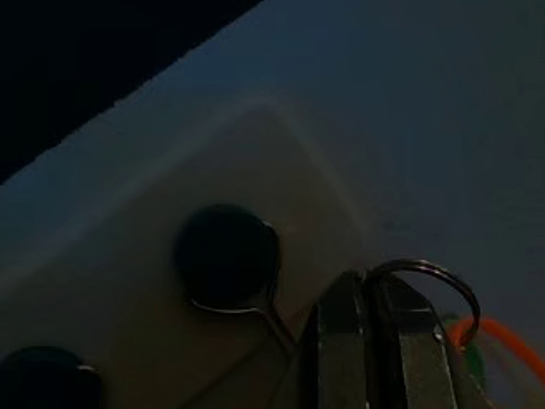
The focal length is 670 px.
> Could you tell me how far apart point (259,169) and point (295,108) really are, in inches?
Around 0.5 inches, point to point.
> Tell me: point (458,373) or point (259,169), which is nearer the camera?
Point (458,373) is nearer the lens.
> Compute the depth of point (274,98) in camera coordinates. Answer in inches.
Roughly 4.9 inches.
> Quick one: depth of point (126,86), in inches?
Somewhere near 4.8 inches.
